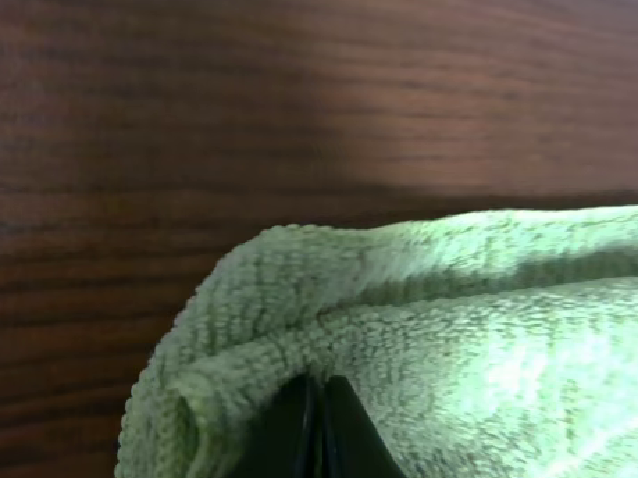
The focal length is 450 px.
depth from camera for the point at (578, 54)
Approximately 0.153 metres.
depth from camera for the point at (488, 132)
Approximately 0.132 metres.
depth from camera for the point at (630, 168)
Approximately 0.165 metres.
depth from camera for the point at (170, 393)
Approximately 0.084 metres.
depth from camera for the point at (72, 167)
Approximately 0.082 metres.
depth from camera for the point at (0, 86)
Approximately 0.077 metres.
